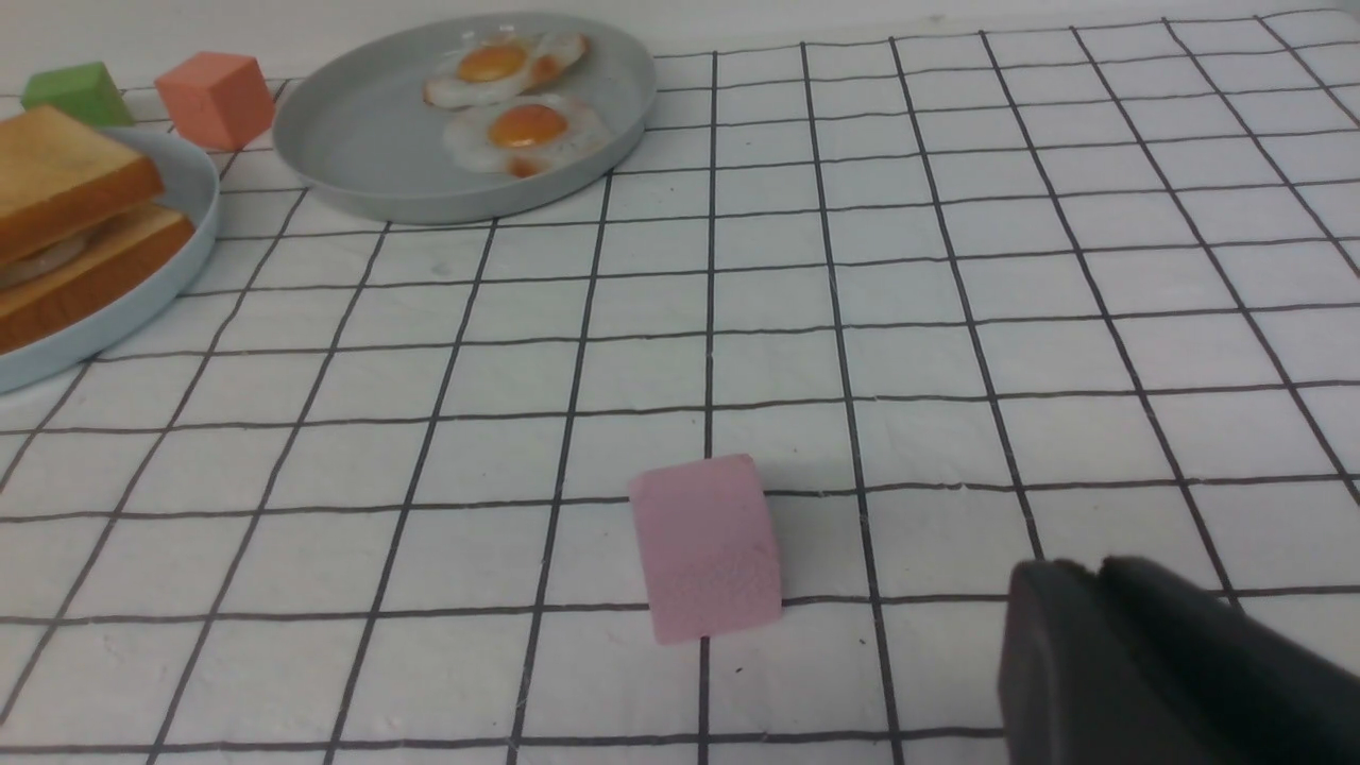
Query: Is it the top slice at (78, 179) or the pink cube at (701, 513) that's farther from the camera?
Result: The top slice.
